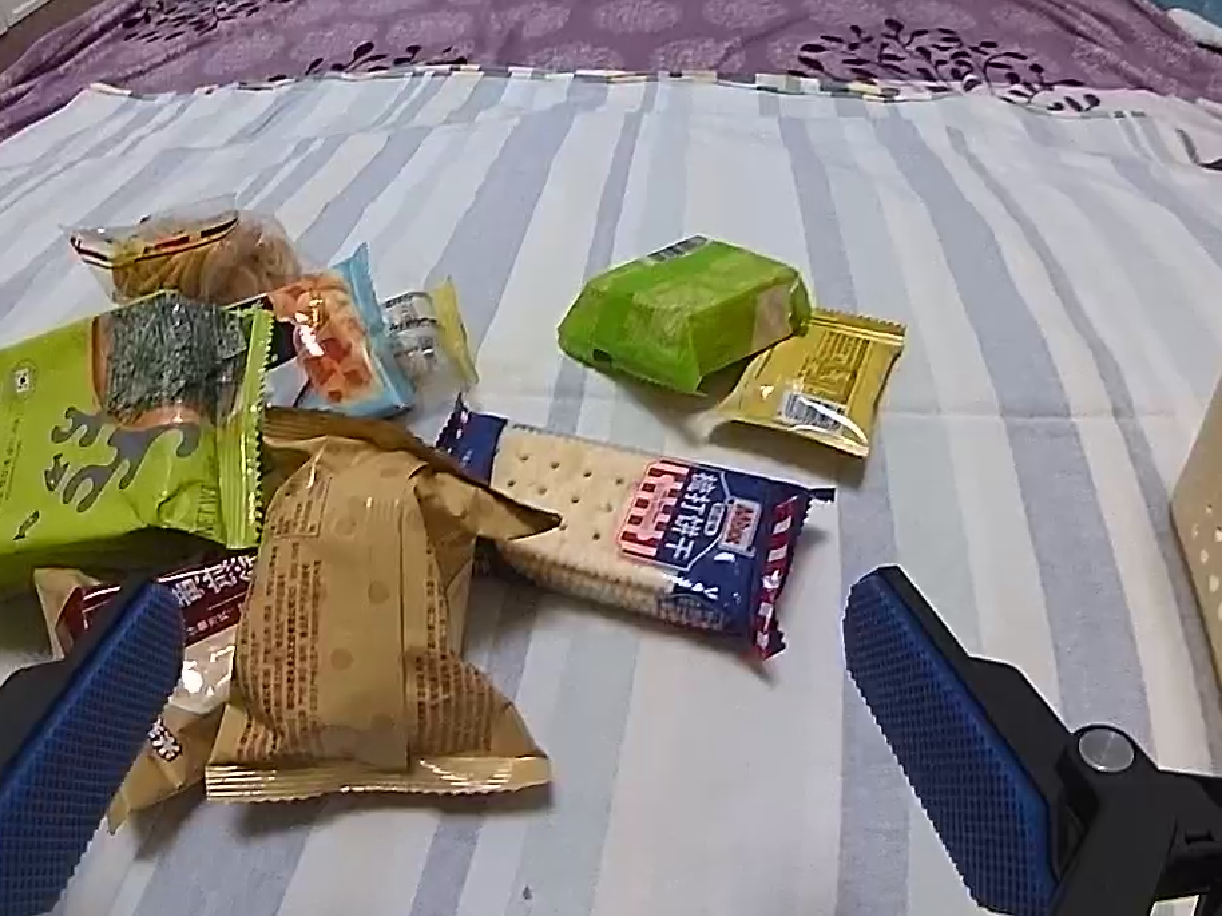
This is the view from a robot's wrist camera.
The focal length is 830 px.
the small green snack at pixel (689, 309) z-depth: 26.3 cm.
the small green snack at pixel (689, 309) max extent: 8.2 cm.
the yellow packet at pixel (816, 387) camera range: 25.9 cm.
